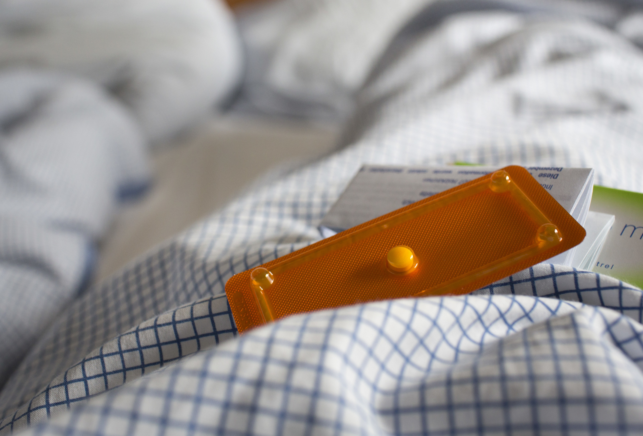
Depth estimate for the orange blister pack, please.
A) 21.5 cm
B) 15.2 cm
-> B
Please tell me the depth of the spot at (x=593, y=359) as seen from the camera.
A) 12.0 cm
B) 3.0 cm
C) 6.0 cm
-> A
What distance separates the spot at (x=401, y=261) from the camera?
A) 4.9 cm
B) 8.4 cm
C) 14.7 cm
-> C
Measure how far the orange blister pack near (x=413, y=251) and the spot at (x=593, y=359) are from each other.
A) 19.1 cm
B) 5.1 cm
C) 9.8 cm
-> B
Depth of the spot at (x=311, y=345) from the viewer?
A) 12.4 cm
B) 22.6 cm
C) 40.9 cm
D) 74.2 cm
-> A
